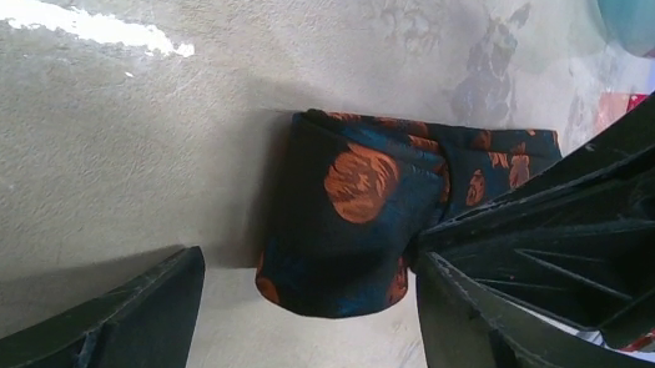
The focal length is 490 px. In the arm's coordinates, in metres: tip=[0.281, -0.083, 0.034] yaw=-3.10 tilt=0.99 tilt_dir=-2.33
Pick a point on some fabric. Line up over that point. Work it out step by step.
Fabric: at (366, 182)
Going straight down, the gripper lands at: (268, 246)
Gap right in the picture: about 0.029 m
Gap up in the picture: about 0.020 m
Picture right, in the arm's axes = (cos(yaw), sin(yaw)) = (cos(-3.10), sin(-3.10)) = (-0.999, -0.042)
Picture up, in the arm's axes = (-sin(yaw), cos(yaw)) = (0.042, -0.999)
Move = gap right * picture right + gap up * picture up = 0.029 * (-0.999, -0.042) + 0.020 * (0.042, -0.999) = (-0.028, -0.021) m
Target = tip + move = (0.281, -0.083) + (-0.028, -0.021) = (0.253, -0.104) m
Length of the move = sqrt((-0.028)^2 + (-0.021)^2) = 0.035 m
Already lined up (within 0.02 m)? 0.035 >= 0.02, so no
